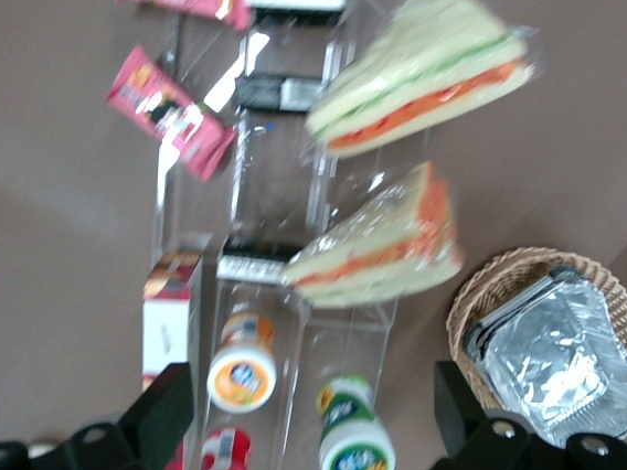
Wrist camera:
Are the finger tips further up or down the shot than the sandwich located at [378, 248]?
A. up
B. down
B. down
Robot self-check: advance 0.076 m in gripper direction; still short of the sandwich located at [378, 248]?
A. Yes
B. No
A. Yes
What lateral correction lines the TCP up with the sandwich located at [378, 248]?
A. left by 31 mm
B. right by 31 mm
B. right by 31 mm
